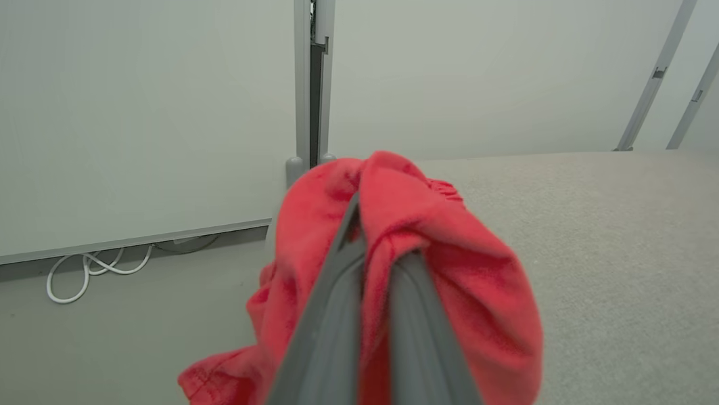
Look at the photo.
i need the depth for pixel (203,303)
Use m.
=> Approximately 0.716 meters.
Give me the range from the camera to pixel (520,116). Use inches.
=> Approximately 35.4 inches.
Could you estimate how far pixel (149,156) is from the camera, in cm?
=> Approximately 66.3 centimeters.
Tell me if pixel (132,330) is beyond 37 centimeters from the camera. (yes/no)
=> Yes.
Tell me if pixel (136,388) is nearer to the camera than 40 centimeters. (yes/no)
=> No.
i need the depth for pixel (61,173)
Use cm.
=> Approximately 62.7 centimeters.
